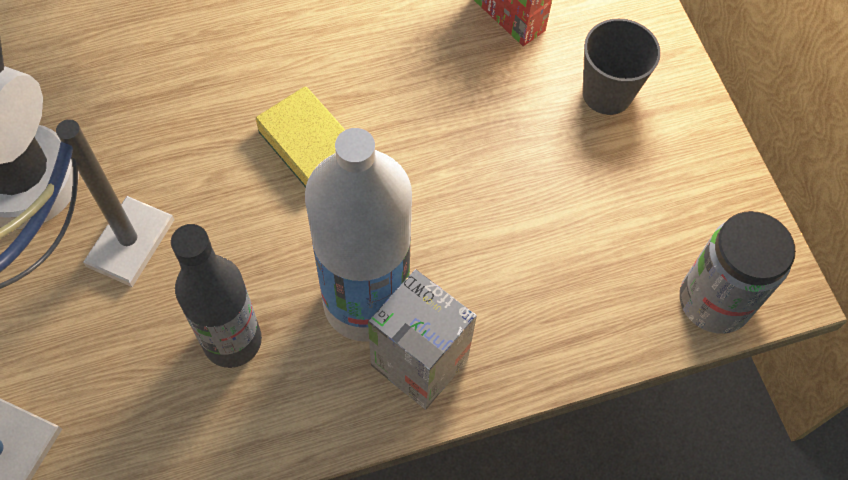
In terms of distance to the camera, between the box at (x=420, y=338) and the sponge at (x=300, y=132) the larger belongs to the sponge.
In terms of distance to the camera, between the spot at pixel (x=747, y=33) and the spot at pixel (x=226, y=365) the larger belongs to the spot at pixel (x=747, y=33).
In terms of distance to the camera, between the jar at (x=737, y=271) and the spot at pixel (x=811, y=66) the larger belongs to the spot at pixel (x=811, y=66).
In terms of distance to the camera, between the spot at pixel (x=130, y=258) and the bottle at (x=214, y=300) the larger belongs to the spot at pixel (x=130, y=258).
A string stretched from the box at (x=420, y=338) to the bottle at (x=214, y=300) would measure 182 millimetres.
